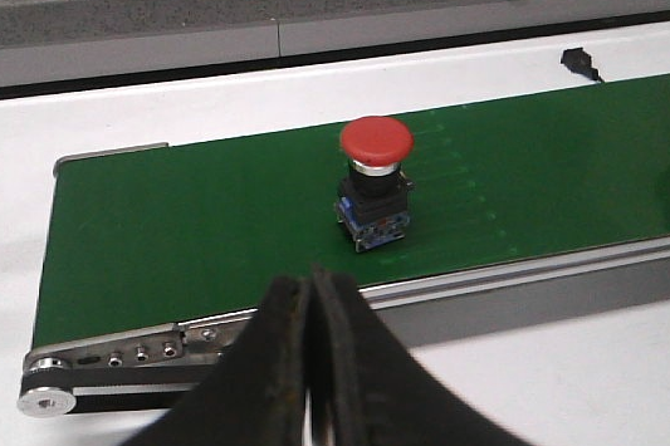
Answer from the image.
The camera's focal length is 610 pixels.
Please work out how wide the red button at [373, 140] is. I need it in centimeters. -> 3.9 cm
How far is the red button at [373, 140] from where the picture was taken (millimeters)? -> 333 mm
